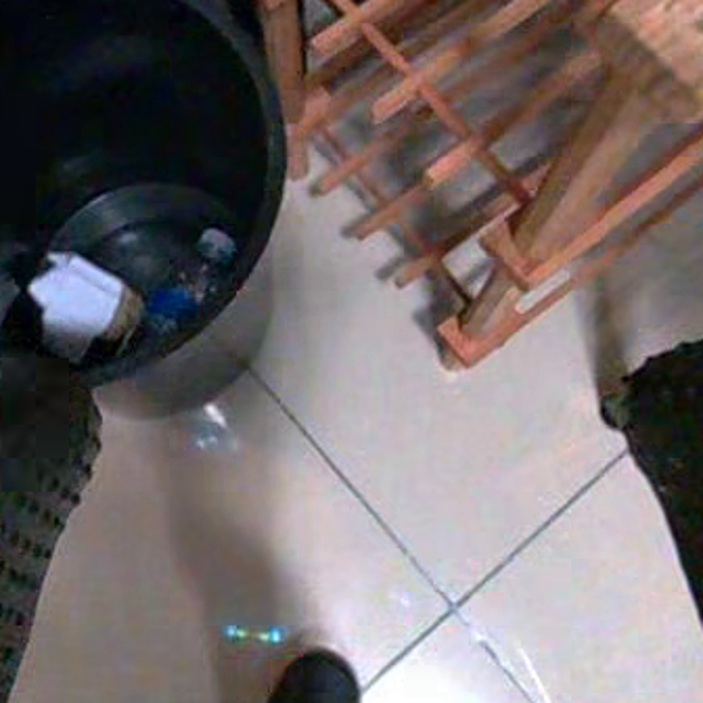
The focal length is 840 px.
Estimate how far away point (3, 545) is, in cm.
7.6
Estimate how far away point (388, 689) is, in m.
0.615
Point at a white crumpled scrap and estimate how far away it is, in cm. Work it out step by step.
Pixel: (76, 298)
Opposite edges: (32, 279), (122, 339)
Span in pixels = √((122 − 32)² + (339 − 279)²) = 108 px
True span ≈ 8.7 cm
Depth = focal length × true span ÷ span in pixels = 840 × 8.7 ÷ 108 = 67.7 cm
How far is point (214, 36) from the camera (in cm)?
47.0
